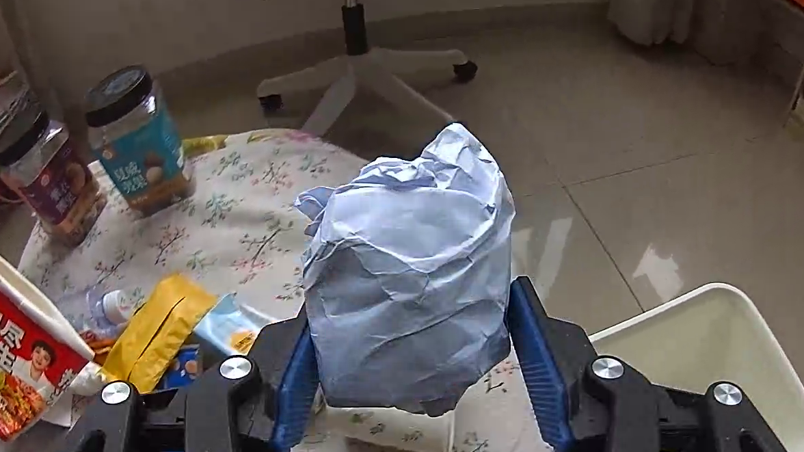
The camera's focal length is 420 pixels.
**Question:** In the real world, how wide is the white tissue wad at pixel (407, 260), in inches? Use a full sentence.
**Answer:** A grasp on the white tissue wad at pixel (407, 260) requires a jaw opening of about 2.1 inches.

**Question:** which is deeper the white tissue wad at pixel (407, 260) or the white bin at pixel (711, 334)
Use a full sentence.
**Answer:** Given the white tissue wad at pixel (407, 260) and the white bin at pixel (711, 334), the farther one from the lens is the white bin.

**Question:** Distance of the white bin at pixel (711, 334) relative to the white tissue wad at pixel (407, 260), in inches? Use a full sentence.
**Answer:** The white tissue wad at pixel (407, 260) and the white bin at pixel (711, 334) sit about 16.2 inches from each other.

